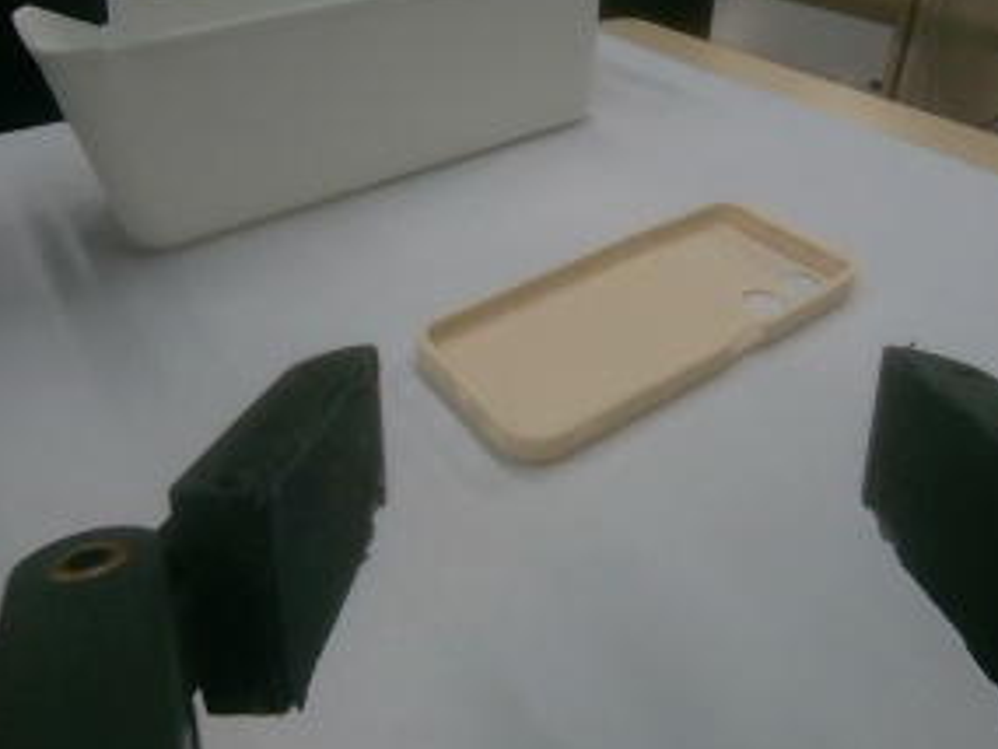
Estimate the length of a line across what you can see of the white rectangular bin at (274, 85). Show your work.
Physical span: about 25.6 cm
Edges: (76, 130), (595, 26)
Span in the image = sqrt((595 - 76)^2 + (130 - 26)^2) = 529 px
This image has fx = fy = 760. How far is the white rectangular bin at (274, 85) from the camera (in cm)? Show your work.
Distance from the camera = focal length * physical span / span in the image = 760 * 25.6 / 529 = 36.8 cm
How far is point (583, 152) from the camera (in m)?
0.43
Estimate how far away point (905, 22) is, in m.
1.61
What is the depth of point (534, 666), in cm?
19.3
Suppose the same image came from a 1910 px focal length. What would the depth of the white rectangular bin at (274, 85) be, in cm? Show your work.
Distance from the camera = focal length * physical span / span in the image = 1910 * 25.6 / 529 = 92.4 cm
